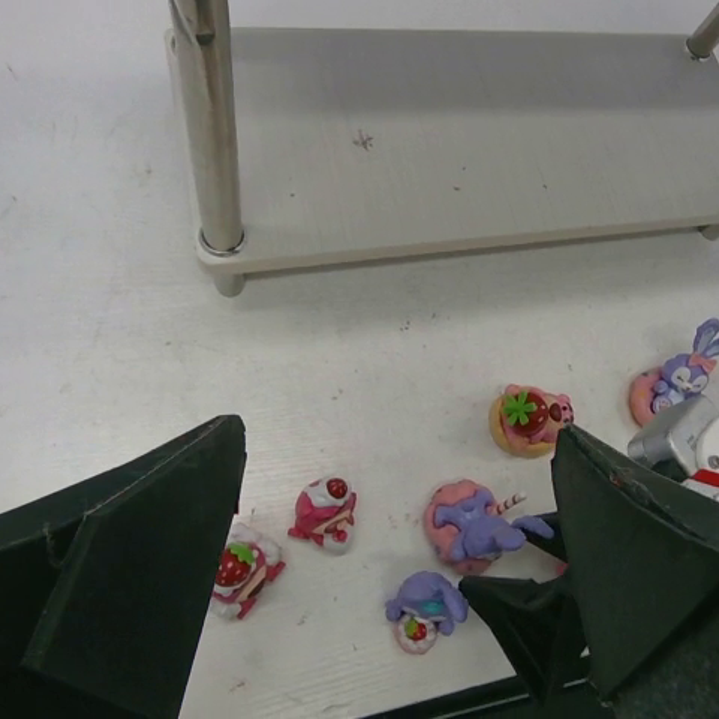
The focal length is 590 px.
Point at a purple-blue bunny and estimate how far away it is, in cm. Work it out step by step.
Pixel: (427, 598)
Endpoints: (425, 617), (436, 572)
Span in pixels = √((436 - 425)² + (617 - 572)²) = 46 px
Real span ≈ 2.7 cm
Depth = focal length × real span / span in pixels = 590 × 2.7 / 46 = 34.6 cm
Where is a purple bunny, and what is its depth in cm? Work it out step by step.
Pixel: (683, 378)
Endpoints: (676, 356), (706, 385)
Span in pixels = √((706 - 676)² + (385 - 356)²) = 42 px
Real span ≈ 3.4 cm
Depth = focal length × real span / span in pixels = 590 × 3.4 / 42 = 47.8 cm
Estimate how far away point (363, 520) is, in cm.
41.4
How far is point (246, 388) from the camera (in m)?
0.424
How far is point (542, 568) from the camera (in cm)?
43.3
